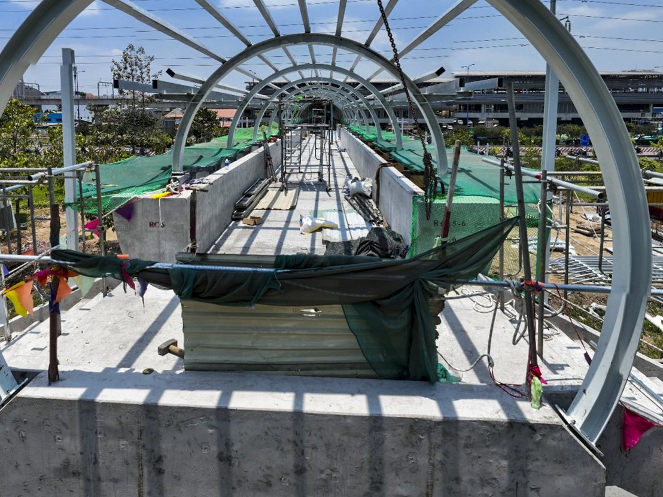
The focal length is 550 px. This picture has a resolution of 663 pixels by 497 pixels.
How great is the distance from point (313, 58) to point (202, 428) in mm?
10438

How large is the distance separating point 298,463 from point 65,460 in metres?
1.61

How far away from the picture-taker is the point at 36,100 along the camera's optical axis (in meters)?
20.6

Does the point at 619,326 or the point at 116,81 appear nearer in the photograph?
the point at 619,326

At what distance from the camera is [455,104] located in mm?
12297

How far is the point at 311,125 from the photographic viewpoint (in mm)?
45596

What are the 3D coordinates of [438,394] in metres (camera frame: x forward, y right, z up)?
(3.85, 0.73, -0.99)

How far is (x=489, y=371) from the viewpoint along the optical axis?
4.58 m

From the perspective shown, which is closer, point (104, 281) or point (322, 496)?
point (322, 496)

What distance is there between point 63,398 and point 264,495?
59.0 inches

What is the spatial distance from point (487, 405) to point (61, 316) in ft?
15.0

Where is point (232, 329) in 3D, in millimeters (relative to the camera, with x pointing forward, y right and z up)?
(4111, -737, -589)

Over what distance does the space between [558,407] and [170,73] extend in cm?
831

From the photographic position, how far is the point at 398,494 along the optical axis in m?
3.68

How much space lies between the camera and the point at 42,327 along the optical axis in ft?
17.9

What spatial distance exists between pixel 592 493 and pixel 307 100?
104 ft

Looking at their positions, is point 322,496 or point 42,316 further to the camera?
point 42,316

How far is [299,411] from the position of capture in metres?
3.62

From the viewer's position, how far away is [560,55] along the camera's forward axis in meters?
3.56

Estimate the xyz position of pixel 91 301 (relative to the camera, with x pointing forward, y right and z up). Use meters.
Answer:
(6.36, -2.77, -0.60)

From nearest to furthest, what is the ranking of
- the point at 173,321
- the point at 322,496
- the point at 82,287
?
the point at 322,496 < the point at 173,321 < the point at 82,287

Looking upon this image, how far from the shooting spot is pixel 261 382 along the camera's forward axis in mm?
3994

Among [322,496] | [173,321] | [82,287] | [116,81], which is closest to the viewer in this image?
[322,496]
